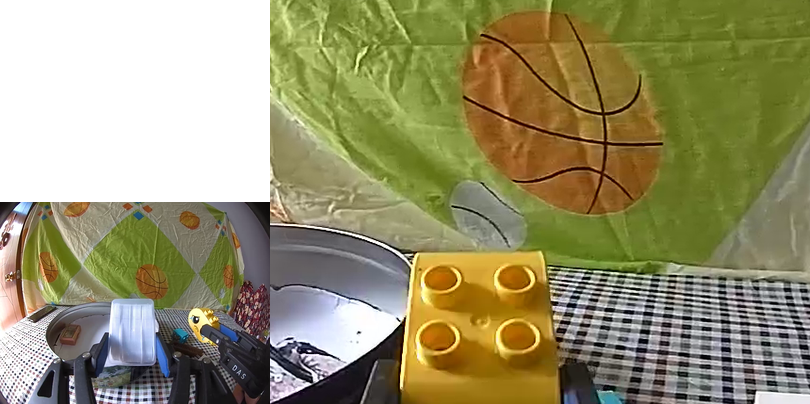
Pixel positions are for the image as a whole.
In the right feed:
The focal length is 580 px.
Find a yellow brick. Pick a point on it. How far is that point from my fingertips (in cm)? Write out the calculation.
Where the fingertips would meet: at (481, 388), depth ≈ 12.9 cm
Yellow brick: at (480, 382), depth ≈ 10.9 cm
Forward = object depth − fingertip depth = 10.9 − 12.9 = -2.0 cm
Right of the fingertips ≈ 0.0 cm
Down from the fingertips ≈ -0.7 cm
Total distance = √(forward² + right² + down²) = √((-2.0)² + 0.0² + (-0.7)²) = 2.1 cm
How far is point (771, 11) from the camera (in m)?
0.365
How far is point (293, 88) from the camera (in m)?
0.485
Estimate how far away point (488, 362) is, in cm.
11.3
